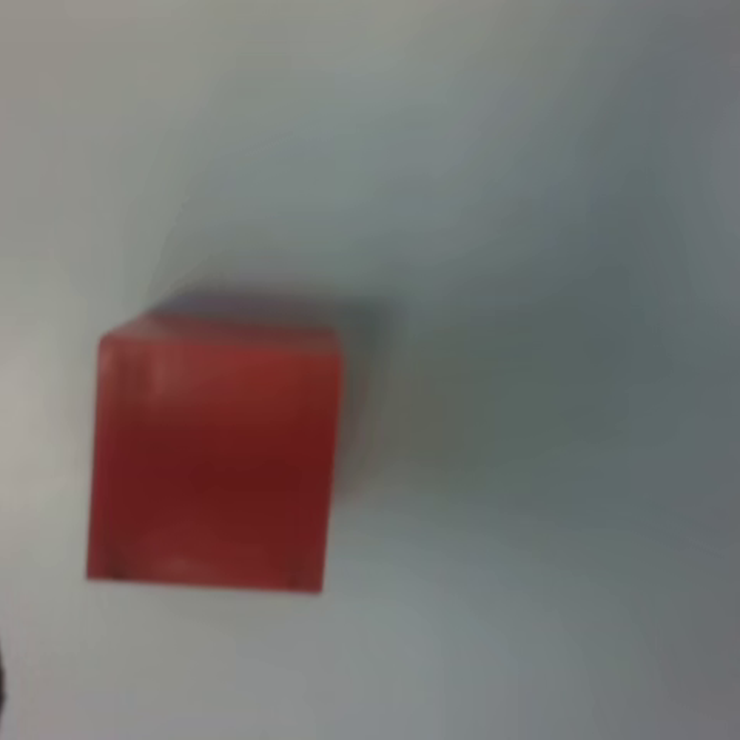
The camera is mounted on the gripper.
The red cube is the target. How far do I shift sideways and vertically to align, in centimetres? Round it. 2 centimeters left and 1 centimeter up, roughly.
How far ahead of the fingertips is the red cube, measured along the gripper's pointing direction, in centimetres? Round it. 4 centimeters or so.
